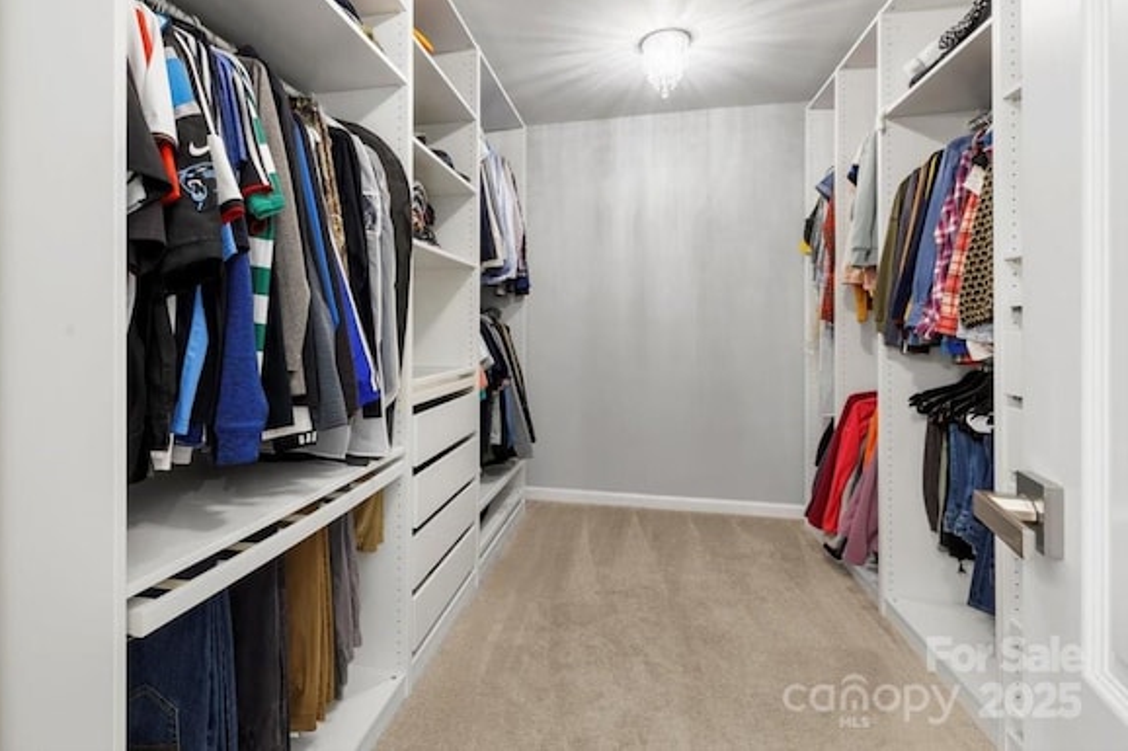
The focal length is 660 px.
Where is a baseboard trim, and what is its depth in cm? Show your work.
Location: (664, 502)
Endpoints: (525, 492), (803, 512)
Apparent size = √((803 − 525)² + (512 − 492)²) = 279 px
True size ≈ 162.5 cm
Distance = focal length × true size / apparent size = 660 × 162.5 / 279 = 384.4 cm
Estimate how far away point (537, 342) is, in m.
4.24
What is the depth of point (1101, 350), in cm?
83.6
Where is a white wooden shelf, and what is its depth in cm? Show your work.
Location: (229, 525)
Endpoints: (127, 570), (402, 451)
Apparent size = √((402 − 127)² + (570 − 451)²) = 300 px
True size ≈ 69.0 cm
Distance = focal length × true size / apparent size = 660 × 69.0 / 300 = 151.8 cm
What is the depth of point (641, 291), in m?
4.05
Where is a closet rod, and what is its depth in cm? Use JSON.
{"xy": [174, 10], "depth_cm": 153.6}
